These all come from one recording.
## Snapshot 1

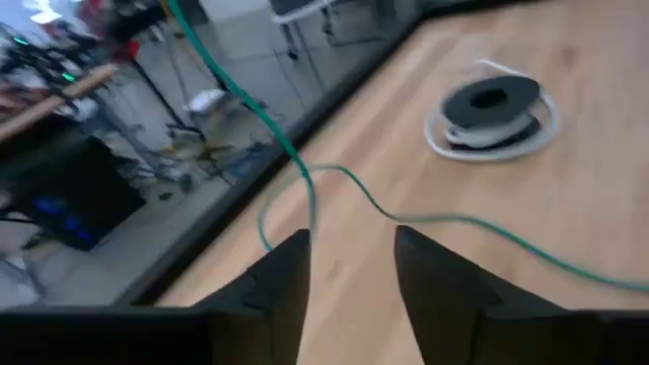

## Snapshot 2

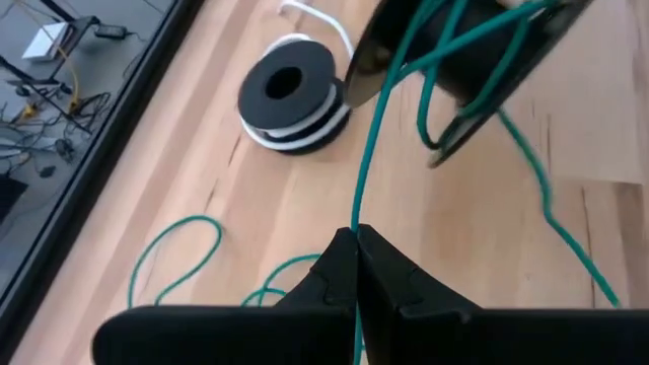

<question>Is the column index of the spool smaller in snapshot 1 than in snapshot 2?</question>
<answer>No</answer>
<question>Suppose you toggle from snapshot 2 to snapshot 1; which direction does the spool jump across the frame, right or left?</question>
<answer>Right</answer>
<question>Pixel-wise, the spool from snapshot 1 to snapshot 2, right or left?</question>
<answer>Left</answer>
